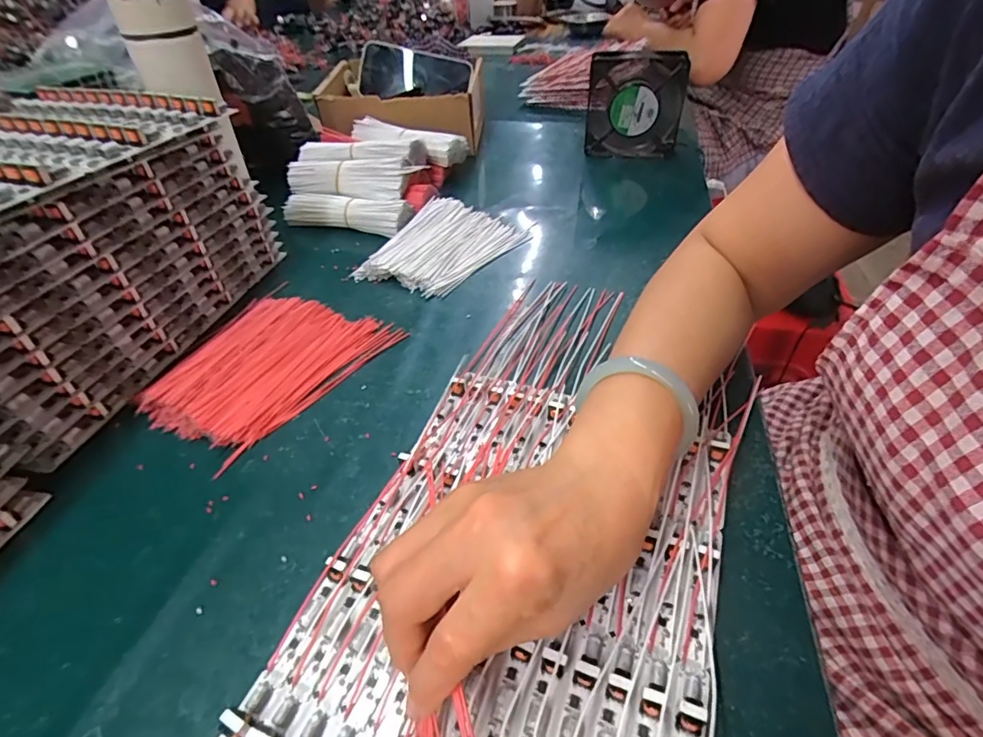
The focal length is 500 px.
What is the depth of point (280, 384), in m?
0.40
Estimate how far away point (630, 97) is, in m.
0.64
